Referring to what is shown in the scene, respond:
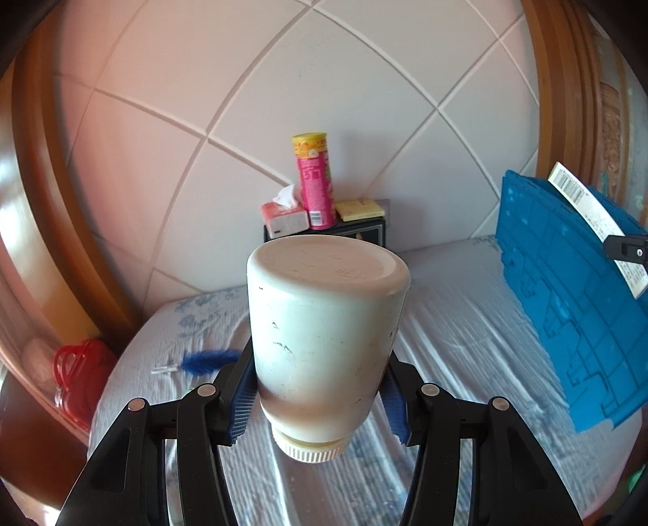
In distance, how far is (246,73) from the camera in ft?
1.35

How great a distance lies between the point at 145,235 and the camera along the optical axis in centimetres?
59.3

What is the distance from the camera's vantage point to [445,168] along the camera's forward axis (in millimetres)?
616

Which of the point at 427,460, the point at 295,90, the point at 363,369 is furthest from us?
the point at 295,90

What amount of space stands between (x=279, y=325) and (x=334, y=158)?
0.59 metres

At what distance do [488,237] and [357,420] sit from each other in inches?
36.42

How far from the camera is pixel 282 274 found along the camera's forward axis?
7.1 centimetres

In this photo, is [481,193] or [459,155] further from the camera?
[481,193]

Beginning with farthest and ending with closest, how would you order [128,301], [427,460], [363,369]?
[128,301]
[363,369]
[427,460]

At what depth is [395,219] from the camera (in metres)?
0.69

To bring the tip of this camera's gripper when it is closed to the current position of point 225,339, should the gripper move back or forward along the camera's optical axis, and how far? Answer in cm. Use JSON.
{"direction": "forward", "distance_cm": 43.7}

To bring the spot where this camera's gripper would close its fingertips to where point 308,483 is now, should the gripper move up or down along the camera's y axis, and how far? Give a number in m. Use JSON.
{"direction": "down", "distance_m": 0.292}

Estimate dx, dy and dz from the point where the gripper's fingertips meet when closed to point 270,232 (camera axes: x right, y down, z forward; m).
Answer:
(-0.104, -0.128, 0.391)

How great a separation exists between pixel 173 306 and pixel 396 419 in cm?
79.7

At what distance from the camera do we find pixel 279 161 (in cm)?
55.5

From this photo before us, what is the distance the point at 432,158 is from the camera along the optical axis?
1.945ft

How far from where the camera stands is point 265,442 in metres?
0.36

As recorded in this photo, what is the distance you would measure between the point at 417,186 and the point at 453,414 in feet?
2.27

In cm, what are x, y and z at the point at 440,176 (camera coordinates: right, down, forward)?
(35.4, -29.2, 63.0)

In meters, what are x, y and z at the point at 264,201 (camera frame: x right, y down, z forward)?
(-0.140, -0.191, 0.608)

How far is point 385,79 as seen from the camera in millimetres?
456

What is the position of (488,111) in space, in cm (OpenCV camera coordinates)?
(51.5, -50.4, 50.7)

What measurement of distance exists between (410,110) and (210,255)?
2.225ft

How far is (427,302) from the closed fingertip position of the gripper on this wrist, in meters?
0.51

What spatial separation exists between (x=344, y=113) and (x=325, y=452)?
627 millimetres

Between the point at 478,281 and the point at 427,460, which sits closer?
the point at 427,460

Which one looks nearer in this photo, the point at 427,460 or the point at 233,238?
the point at 427,460
